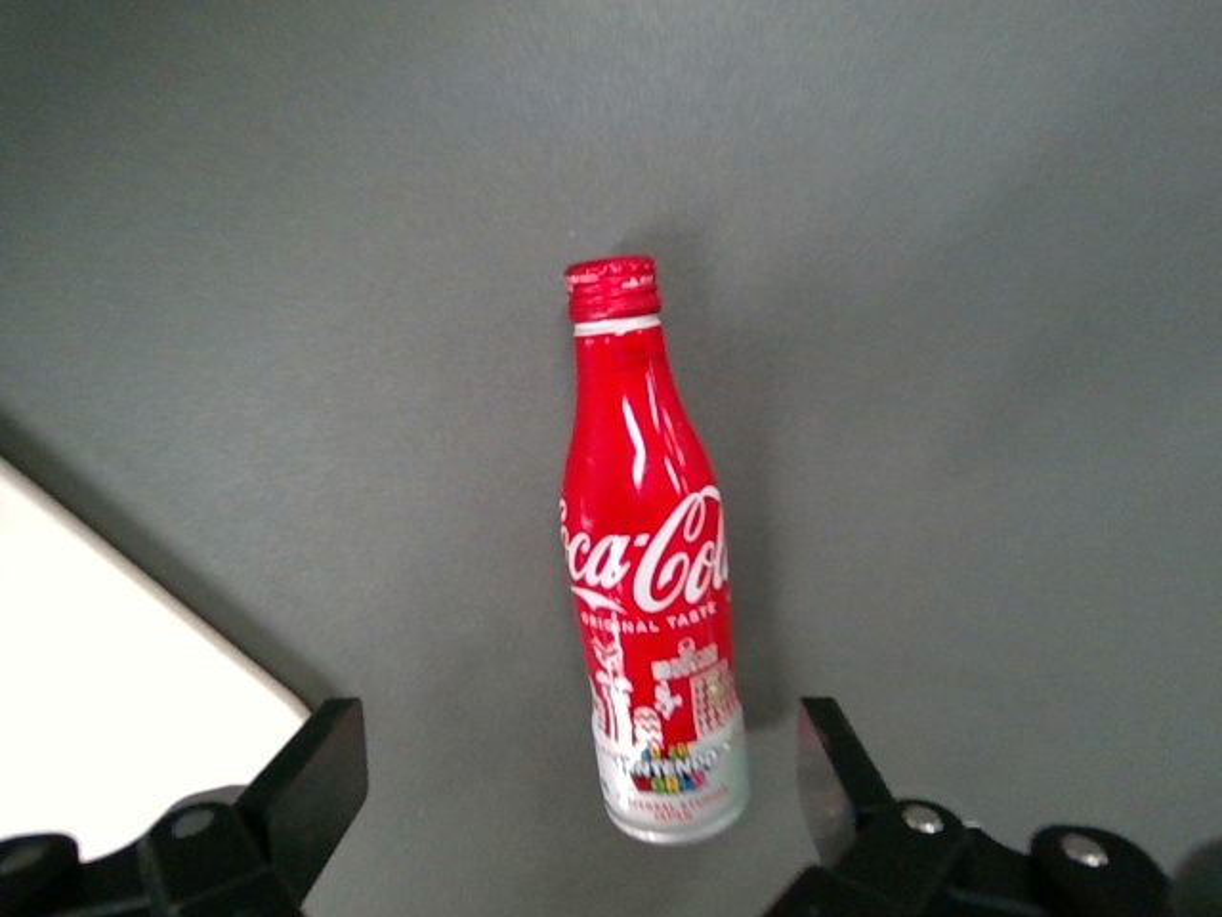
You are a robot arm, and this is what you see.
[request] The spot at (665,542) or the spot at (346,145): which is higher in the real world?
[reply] The spot at (665,542).
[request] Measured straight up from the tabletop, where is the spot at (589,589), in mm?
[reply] 61 mm.
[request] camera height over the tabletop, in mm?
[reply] 255 mm.
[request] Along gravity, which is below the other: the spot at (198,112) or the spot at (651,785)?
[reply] The spot at (198,112).
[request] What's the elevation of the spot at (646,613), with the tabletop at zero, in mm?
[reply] 69 mm.
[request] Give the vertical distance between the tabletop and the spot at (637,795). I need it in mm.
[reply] 64 mm.
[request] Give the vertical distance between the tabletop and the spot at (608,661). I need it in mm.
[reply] 63 mm.
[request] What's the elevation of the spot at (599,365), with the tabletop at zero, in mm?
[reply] 53 mm.
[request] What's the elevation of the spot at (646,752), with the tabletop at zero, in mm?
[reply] 66 mm.
